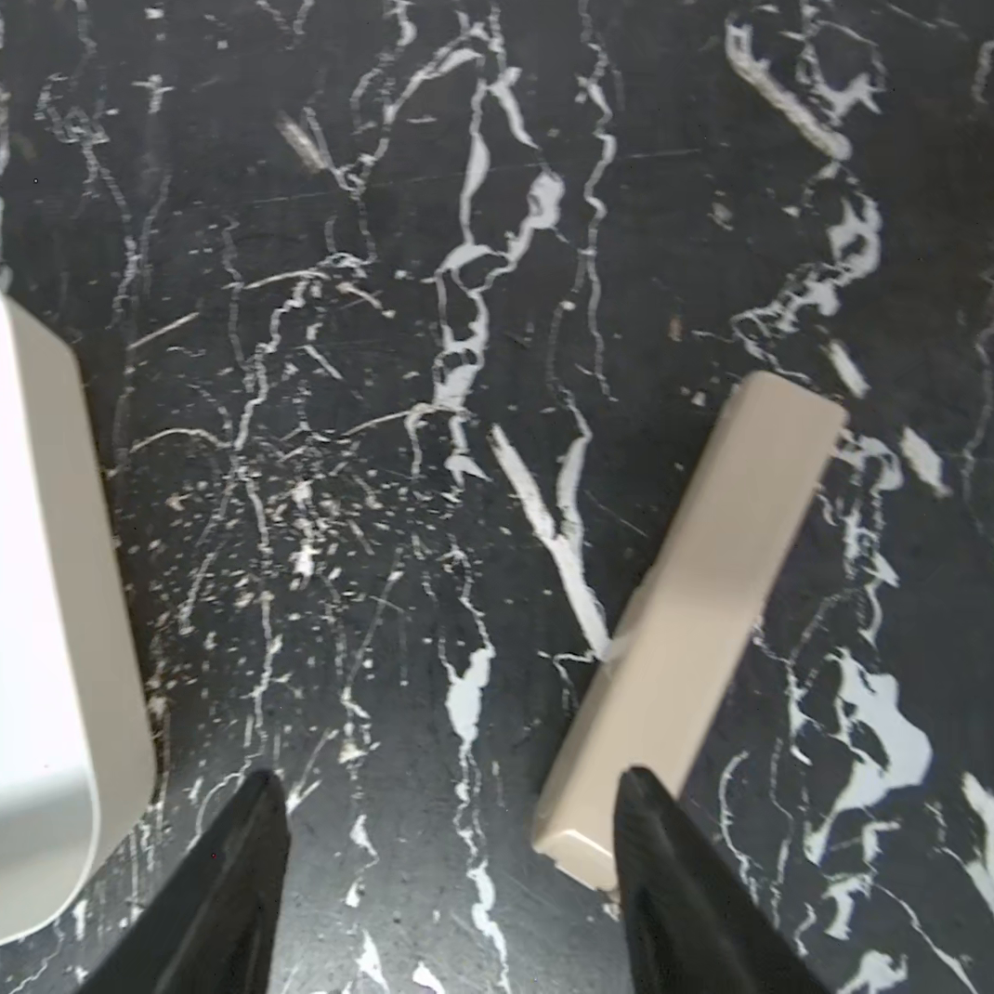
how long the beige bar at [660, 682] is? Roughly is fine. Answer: Approx. 5 inches
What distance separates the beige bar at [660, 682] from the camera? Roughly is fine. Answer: Approx. 7 inches
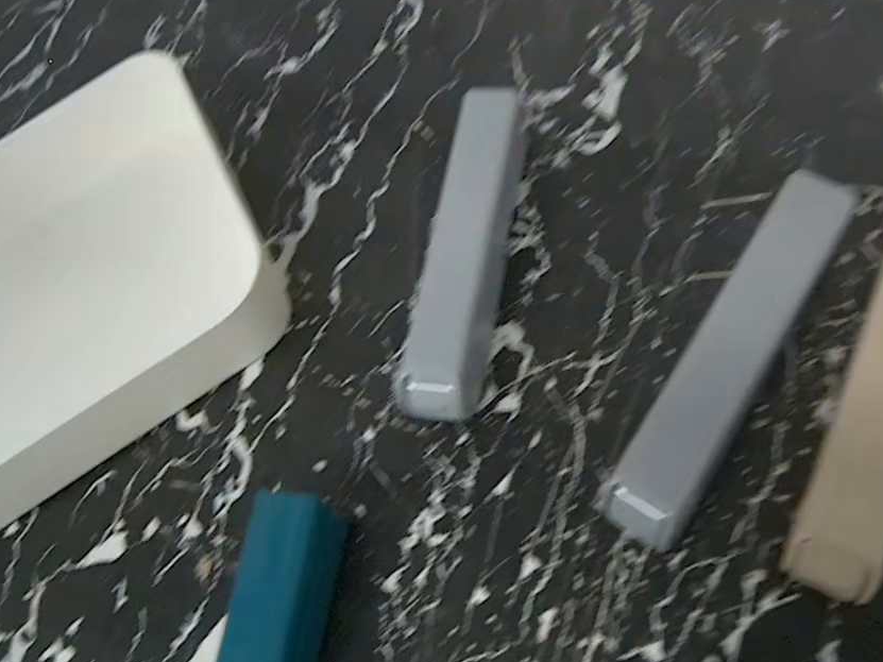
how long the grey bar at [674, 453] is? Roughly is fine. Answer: Approx. 6 inches
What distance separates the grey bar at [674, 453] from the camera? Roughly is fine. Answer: Approx. 10 inches
